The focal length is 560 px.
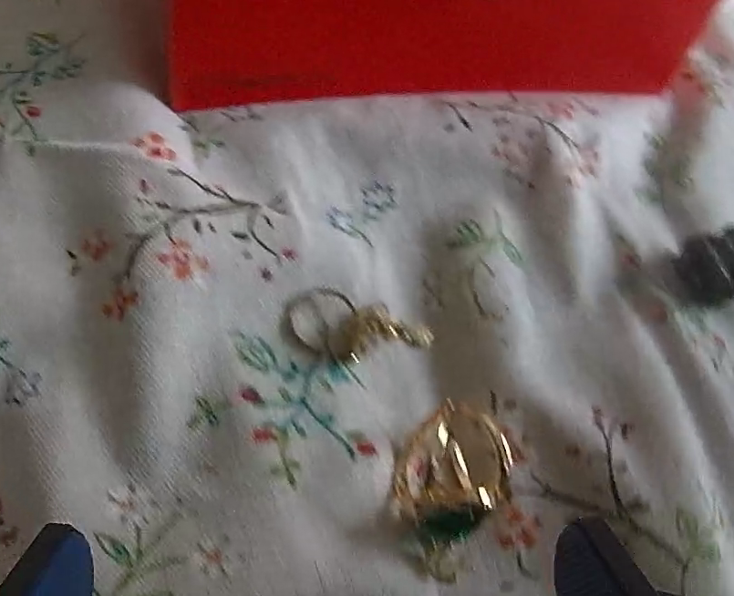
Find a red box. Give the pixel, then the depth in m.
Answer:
(419, 15), 0.173 m

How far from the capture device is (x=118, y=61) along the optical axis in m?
0.181

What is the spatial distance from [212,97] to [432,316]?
0.087 m

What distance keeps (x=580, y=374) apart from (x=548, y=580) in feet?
0.174

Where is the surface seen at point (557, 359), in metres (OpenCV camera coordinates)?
(0.049, 0.015, 0.166)

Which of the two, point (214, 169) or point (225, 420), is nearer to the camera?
point (225, 420)

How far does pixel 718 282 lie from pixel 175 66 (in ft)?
0.549

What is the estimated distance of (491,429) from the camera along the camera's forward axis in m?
0.154

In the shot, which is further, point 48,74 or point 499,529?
point 48,74

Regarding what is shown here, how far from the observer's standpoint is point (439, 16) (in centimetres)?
17.6

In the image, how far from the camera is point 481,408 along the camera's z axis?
0.157m

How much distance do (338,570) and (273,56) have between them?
0.132m

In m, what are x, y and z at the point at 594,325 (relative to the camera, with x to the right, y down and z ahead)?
(0.062, 0.007, 0.173)

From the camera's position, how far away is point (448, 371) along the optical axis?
161 millimetres

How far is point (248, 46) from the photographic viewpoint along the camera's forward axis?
0.169m

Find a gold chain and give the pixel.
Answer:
(349, 324)

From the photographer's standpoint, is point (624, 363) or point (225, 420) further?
point (624, 363)

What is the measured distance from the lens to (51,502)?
12.5cm

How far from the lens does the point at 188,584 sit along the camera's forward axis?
0.122 metres
